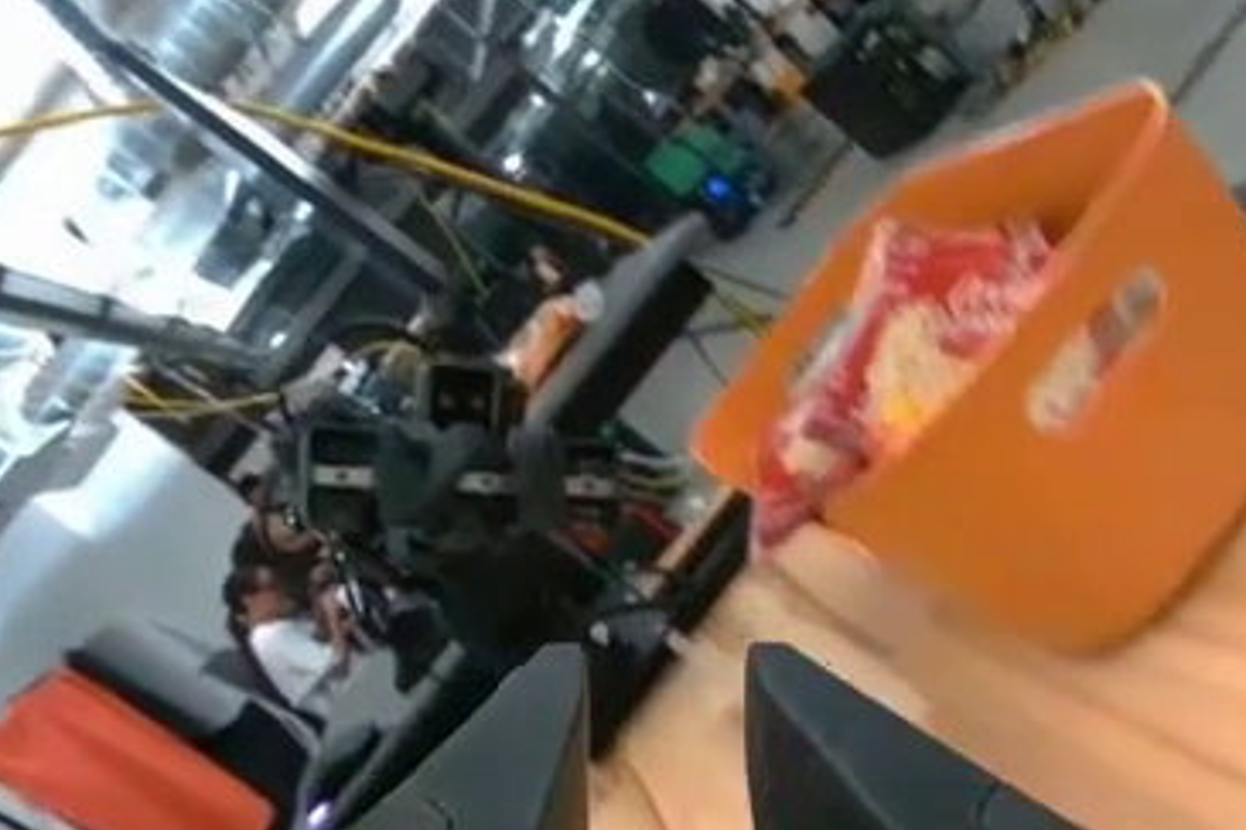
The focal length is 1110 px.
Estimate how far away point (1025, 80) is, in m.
4.098
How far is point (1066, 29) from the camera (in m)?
4.137
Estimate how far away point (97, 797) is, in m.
4.336
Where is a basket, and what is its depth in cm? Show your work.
Pixel: (1046, 517)
Endpoints: (884, 566), (1214, 170)
Size in the image = √((1214 - 884)² + (566 - 170)²) = 515 px
Physical size ≈ 16.5 cm
Depth = focal length × physical size / size in the image = 1110 × 16.5 / 515 = 35.6 cm
